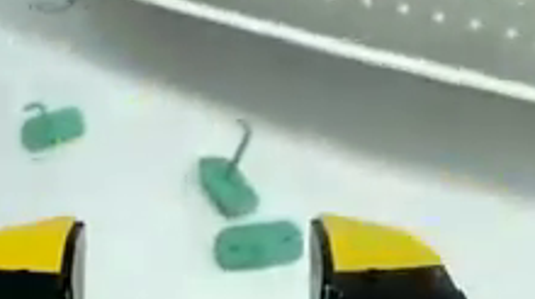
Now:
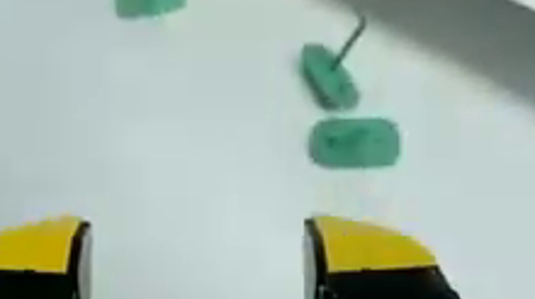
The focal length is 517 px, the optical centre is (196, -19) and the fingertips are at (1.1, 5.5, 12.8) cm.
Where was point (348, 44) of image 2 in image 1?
[239, 154]
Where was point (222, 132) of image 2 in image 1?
[129, 252]
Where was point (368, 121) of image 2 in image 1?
[268, 224]
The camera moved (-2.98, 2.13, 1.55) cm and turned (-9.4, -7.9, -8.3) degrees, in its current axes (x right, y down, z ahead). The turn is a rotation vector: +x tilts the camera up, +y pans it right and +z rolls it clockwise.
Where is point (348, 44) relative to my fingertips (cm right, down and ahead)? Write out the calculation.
Match in image 1: (239, 154)
Lens distortion: too large to triangulate
Depth ≈ 27.4 cm
Right of the camera ≈ 8.4 cm
Down from the camera ≈ 3.5 cm
From the fingertips = (right, down, depth) − fingertips = (8.4, 3.5, 27.4) − (1.1, 5.5, 12.8) = (7.3, -2.0, 14.6) cm
If I closed now, would that point be between the fingertips? no
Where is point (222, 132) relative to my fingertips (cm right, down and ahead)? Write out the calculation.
Match in image 1: (129, 252)
Lens distortion: too large to triangulate
Depth ≈ 25.2 cm
Right of the camera ≈ 1.3 cm
Down from the camera ≈ 7.6 cm
From the fingertips = (right, down, depth) − fingertips = (1.3, 7.6, 25.2) − (1.1, 5.5, 12.8) = (0.2, 2.1, 12.4) cm
If I closed now, would that point be between the fingertips? no
